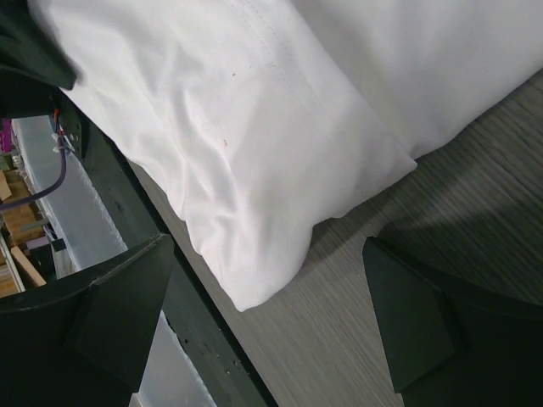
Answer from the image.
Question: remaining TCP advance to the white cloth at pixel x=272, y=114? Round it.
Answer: The approach-axis offset between the TCP and the white cloth at pixel x=272, y=114 is 3 cm.

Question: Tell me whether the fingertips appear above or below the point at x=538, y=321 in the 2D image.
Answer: In the 2D image, the fingertips are above the point at x=538, y=321.

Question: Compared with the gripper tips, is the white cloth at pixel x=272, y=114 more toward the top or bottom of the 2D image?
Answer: The white cloth at pixel x=272, y=114 is nearer the top of the 2D image than the gripper tips.

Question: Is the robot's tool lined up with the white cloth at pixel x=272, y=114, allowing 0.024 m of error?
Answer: no

